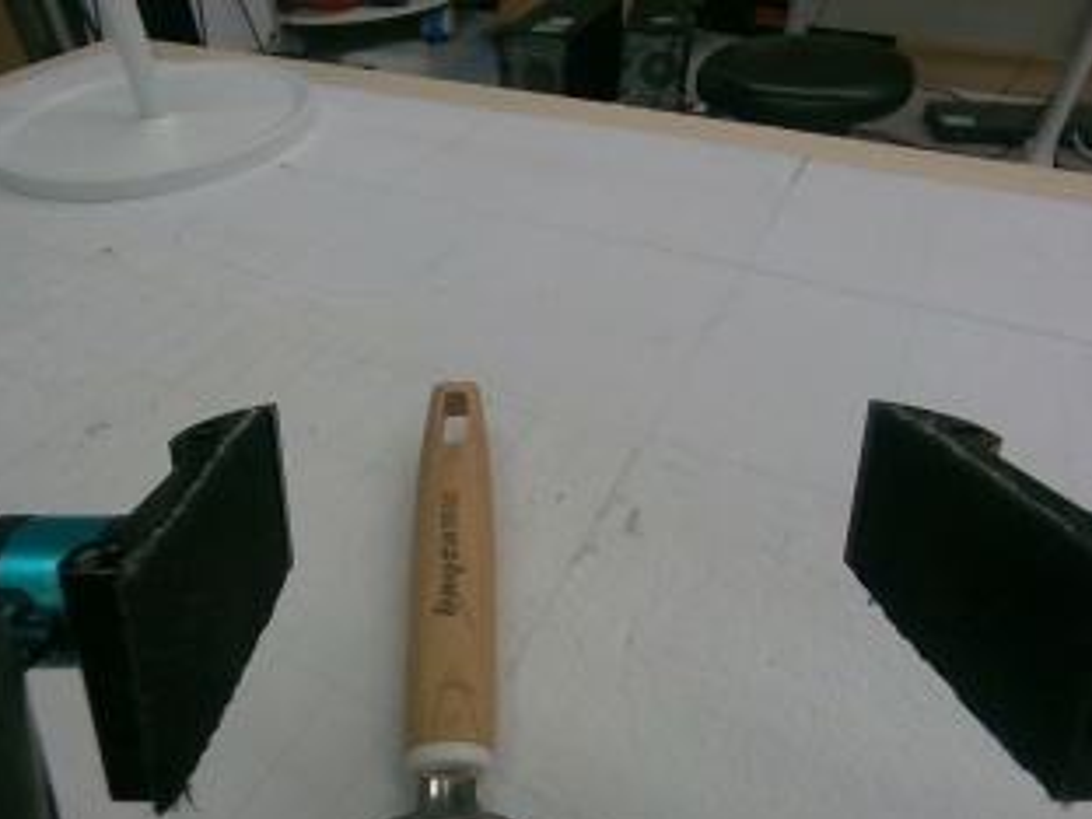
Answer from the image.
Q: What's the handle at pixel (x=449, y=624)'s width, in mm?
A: 23 millimetres
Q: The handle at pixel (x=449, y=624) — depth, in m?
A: 0.192 metres
